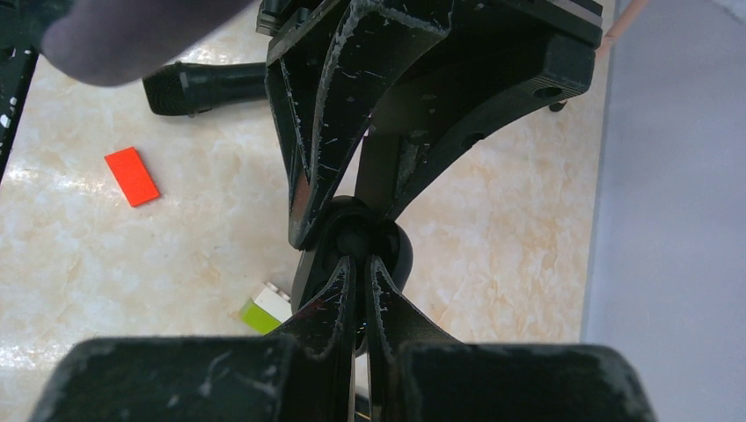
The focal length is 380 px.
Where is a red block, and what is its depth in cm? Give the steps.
Pixel: (132, 176)
Edge pixels: (119, 151), (146, 202)
Size in pixels = √((146 − 119)² + (202 − 151)²) = 58 px
Physical size ≈ 5.1 cm
Depth = focal length × physical size / size in pixels = 380 × 5.1 / 58 = 33.4 cm
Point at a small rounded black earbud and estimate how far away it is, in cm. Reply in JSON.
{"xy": [352, 236], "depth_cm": 15.6}
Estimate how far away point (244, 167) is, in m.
0.393
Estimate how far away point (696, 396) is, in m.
0.457
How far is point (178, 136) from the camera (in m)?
0.370
